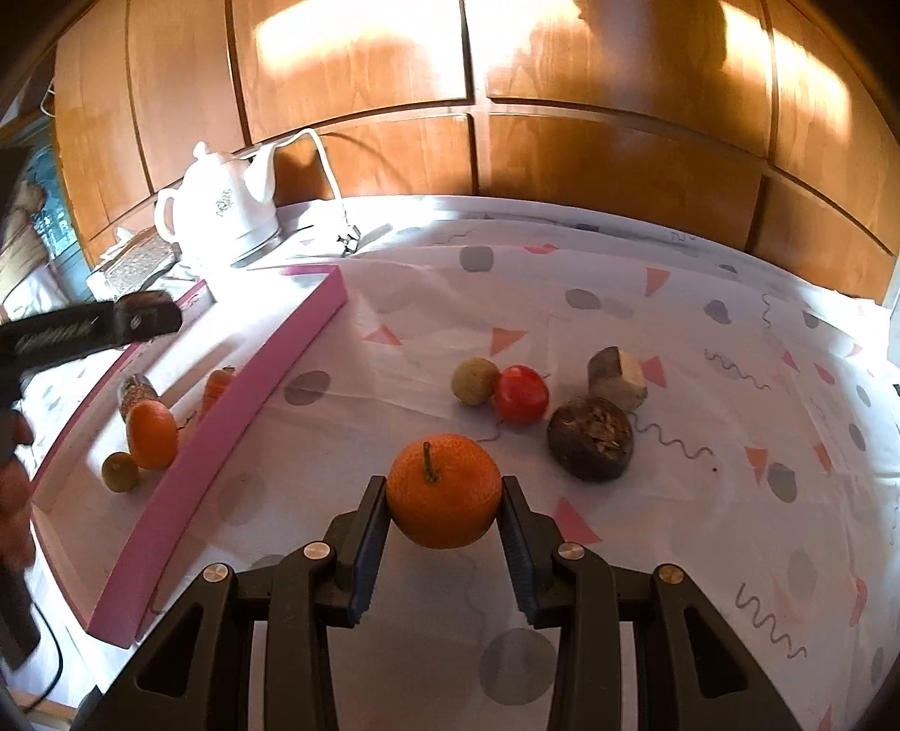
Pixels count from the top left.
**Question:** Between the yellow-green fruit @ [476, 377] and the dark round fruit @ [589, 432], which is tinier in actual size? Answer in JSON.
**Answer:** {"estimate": "yellow-green fruit"}

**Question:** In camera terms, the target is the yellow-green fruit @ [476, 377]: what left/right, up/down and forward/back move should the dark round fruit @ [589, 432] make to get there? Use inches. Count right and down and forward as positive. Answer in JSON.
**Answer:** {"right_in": -1.9, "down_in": -1.0, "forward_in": 1.2}

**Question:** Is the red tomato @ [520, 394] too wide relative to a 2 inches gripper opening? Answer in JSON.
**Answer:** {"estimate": false}

